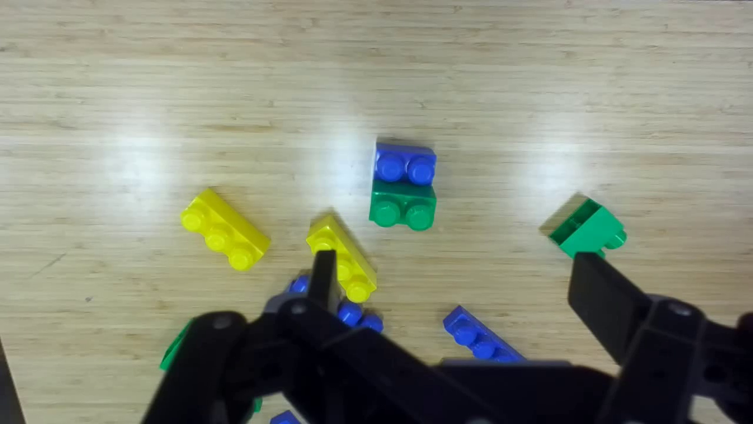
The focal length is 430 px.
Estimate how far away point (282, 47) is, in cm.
44.1
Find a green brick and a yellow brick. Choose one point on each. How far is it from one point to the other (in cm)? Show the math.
Green brick: at (403, 202), depth: about 41.1 cm
Yellow brick: at (210, 218), depth: about 46.0 cm
Difference in the image plane: about 20.4 cm
Depth difference = 46.0 - 41.1 = 4.9 cm
Total distance = sqrt(difference in the image plane^2 + depth difference^2) = sqrt(20.4^2 + 4.9^2) = 21.0 cm
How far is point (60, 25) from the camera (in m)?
0.43
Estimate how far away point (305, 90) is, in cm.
45.6
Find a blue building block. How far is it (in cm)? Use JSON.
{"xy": [474, 336], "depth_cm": 52.1}
